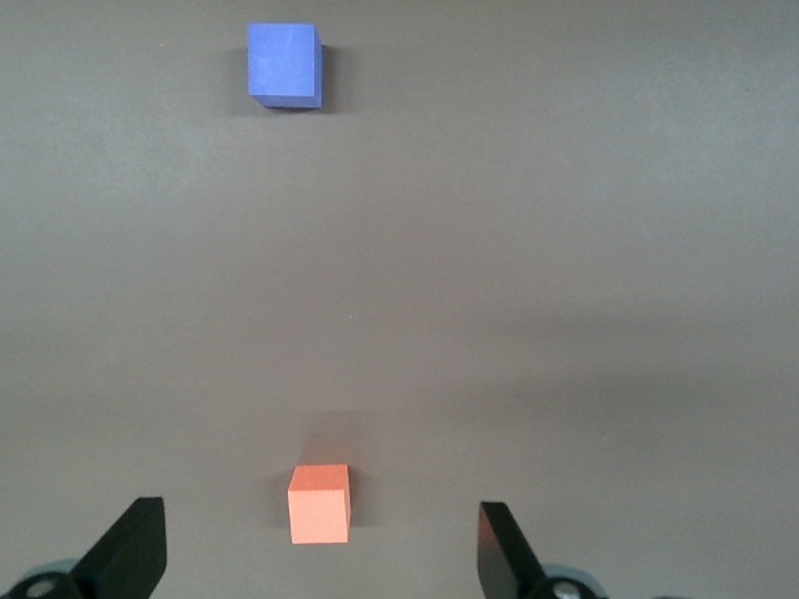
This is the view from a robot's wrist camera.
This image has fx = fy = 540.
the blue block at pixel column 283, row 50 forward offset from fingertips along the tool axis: 33.0 centimeters.
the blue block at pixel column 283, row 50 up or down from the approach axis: Up.
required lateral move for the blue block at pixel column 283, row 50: Left.
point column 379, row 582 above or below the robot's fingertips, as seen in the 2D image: Below.
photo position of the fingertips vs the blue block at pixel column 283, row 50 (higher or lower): Lower.
